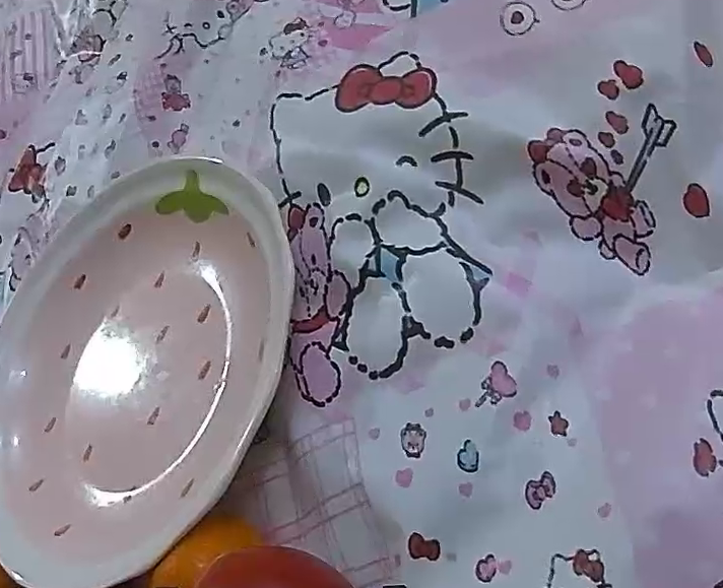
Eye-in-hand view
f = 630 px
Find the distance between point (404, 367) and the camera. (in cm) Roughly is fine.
Roughly 19 cm
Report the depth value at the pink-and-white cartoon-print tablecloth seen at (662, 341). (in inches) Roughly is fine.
Roughly 6 in
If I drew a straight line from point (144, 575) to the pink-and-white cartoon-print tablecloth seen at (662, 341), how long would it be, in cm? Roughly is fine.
Roughly 18 cm
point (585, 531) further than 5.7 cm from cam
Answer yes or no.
Yes
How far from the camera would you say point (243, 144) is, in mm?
Roughly 276 mm
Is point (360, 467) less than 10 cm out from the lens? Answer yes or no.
No
